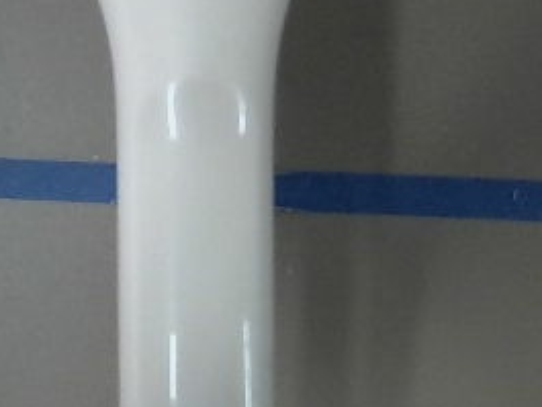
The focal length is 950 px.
Point (232,367) is at a depth of 13.9cm.
Point (240,27) is at a depth of 13.9cm.
Point (289,328) is at a depth of 23.1cm.
Point (444,299) is at a depth of 23.2cm.
